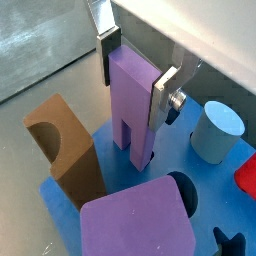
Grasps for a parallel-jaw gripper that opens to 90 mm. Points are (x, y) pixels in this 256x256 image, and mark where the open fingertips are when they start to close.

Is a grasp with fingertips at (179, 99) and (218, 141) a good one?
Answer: No

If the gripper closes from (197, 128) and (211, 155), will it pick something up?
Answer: No

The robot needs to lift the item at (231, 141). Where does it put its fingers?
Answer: [[196, 111], [227, 171]]

